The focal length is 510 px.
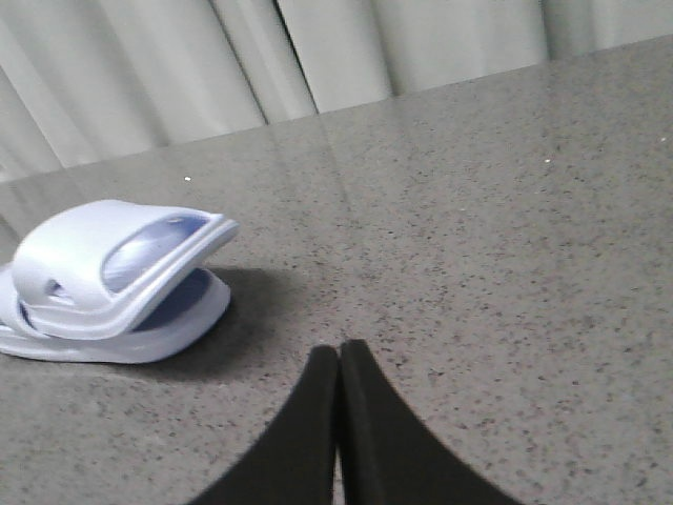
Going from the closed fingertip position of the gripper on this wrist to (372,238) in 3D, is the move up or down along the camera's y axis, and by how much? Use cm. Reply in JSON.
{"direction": "up", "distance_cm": 3.4}

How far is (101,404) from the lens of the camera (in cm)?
31.4

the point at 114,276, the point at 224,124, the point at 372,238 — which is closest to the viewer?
the point at 114,276

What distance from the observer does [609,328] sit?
0.24 m

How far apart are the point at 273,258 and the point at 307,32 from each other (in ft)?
1.04

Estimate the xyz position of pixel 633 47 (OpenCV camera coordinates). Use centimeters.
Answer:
(27.4, -18.1, 48.6)

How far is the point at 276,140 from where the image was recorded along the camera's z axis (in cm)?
60.3

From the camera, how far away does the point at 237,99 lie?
66.8 centimetres

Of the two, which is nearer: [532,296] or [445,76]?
[532,296]

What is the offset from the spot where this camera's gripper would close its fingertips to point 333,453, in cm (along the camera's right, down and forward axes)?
(-0.2, -0.1, -4.3)

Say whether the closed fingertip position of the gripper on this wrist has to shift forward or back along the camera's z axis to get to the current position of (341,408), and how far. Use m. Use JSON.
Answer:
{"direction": "back", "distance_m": 0.027}

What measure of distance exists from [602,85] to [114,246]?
1.334 ft

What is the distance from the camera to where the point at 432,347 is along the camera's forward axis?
0.871 ft

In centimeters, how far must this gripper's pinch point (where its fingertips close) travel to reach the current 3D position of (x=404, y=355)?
15.6

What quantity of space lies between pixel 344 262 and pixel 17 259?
0.20 meters

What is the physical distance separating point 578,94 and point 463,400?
32.6 cm

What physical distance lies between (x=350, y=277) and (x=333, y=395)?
0.25m

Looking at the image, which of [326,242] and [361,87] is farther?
[361,87]

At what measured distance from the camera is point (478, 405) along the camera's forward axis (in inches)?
9.03

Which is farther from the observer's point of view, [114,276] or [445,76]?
[445,76]

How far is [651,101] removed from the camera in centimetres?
39.6

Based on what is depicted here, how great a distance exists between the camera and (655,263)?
0.26 m

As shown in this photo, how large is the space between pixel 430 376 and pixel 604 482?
0.08 metres

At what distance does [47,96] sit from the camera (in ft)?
2.42

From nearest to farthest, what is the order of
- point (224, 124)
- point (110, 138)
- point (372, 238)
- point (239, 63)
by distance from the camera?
1. point (372, 238)
2. point (239, 63)
3. point (224, 124)
4. point (110, 138)

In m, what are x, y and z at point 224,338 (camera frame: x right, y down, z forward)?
(-0.074, 0.061, 0.328)

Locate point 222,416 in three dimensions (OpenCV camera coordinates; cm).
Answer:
(-6.3, 9.2, 27.4)
